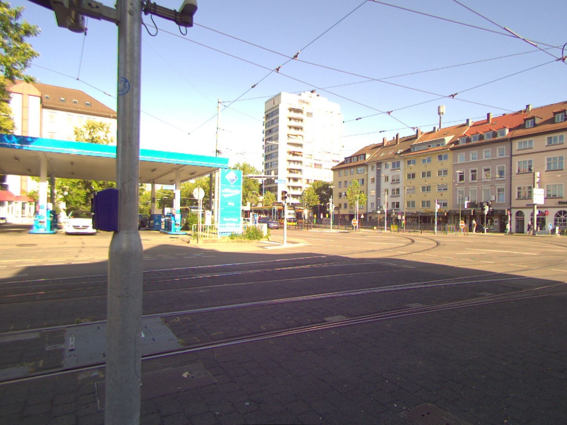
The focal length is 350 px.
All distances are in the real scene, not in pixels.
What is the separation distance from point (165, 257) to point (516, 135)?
6007 centimetres

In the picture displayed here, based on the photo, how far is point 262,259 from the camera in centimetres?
1076

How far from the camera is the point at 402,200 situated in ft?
239

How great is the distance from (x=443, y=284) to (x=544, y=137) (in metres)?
57.8

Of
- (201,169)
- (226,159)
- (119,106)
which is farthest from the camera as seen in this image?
(201,169)

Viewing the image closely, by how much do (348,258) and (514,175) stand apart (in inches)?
2175

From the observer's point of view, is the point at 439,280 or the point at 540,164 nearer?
the point at 439,280

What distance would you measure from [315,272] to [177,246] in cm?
899

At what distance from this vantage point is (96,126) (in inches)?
1989

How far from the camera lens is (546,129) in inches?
2010

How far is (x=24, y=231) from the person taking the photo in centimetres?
2037

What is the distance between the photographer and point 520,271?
30.6 ft

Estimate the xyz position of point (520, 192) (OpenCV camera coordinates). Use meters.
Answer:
(36.39, -2.87, 54.19)

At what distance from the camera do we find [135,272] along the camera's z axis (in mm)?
8013

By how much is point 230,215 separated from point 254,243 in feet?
10.2

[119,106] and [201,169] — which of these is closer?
[119,106]

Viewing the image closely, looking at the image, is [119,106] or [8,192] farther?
[8,192]

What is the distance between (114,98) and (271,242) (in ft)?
56.5

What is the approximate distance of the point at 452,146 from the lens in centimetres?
6341

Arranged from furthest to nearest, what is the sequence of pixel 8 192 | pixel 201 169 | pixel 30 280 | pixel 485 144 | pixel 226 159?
pixel 485 144 → pixel 8 192 → pixel 201 169 → pixel 226 159 → pixel 30 280

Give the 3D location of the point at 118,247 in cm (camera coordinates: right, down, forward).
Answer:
(-685, 140, 1434)

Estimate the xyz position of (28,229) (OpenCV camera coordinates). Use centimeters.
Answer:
(-1529, 100, 2062)

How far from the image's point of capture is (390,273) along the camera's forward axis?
8368 millimetres
